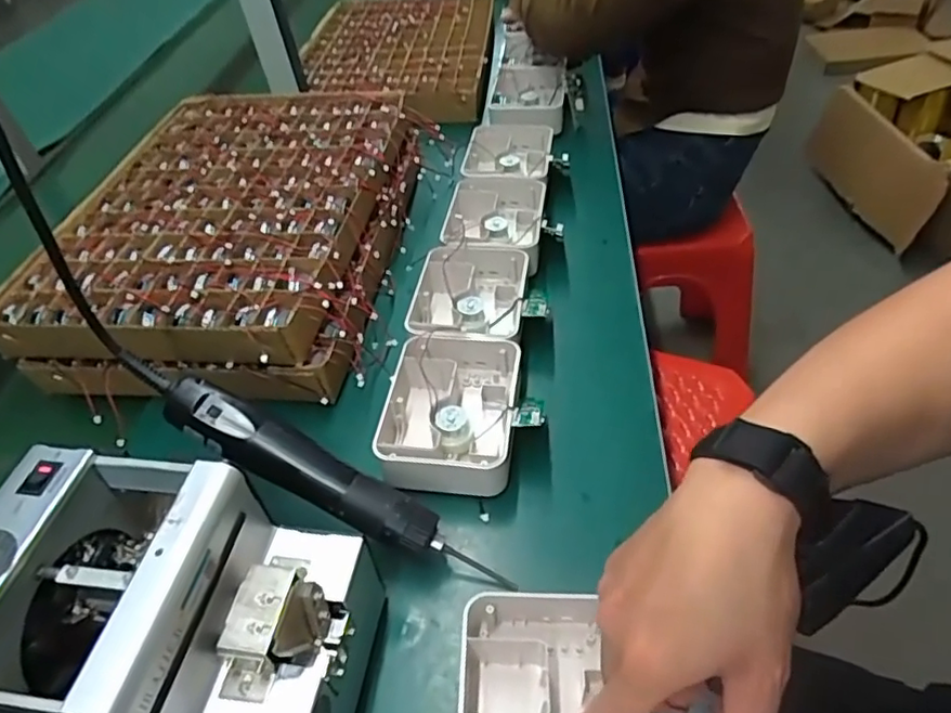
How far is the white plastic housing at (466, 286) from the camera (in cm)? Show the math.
Opposite edges: (414, 292), (524, 292)
True span ≈ 10.3 cm
Apparent span = 524 − 414 = 110 px
Focal length ≈ 640 px
Distance = focal length × true span ÷ apparent span = 640 × 10.3 ÷ 110 = 59.9 cm
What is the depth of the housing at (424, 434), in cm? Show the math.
Opposite edges: (447, 334), (447, 494)
True span ≈ 12.7 cm
Apparent span = 494 − 334 = 160 px
Distance = focal length × true span ÷ apparent span = 640 × 12.7 ÷ 160 = 50.8 cm
